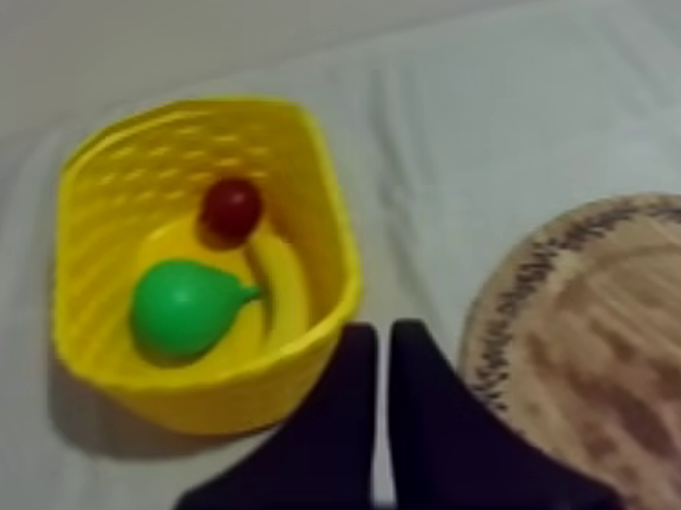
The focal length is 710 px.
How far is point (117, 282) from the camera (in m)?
0.478
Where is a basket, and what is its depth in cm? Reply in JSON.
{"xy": [213, 392], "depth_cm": 38.4}
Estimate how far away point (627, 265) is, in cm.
51.0
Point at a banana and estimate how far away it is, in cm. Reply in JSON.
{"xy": [286, 273], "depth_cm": 50.7}
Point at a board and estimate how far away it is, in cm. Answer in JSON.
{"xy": [612, 329], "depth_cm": 47.7}
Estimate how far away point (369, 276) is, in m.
0.538
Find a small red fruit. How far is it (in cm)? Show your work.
Pixel: (233, 205)
Opposite edges: (231, 176), (231, 247)
Apparent size = 247 - 176 = 71 px
True size ≈ 5.5 cm
Depth = focal length * true size / apparent size = 710 * 5.5 / 71 = 55.0 cm
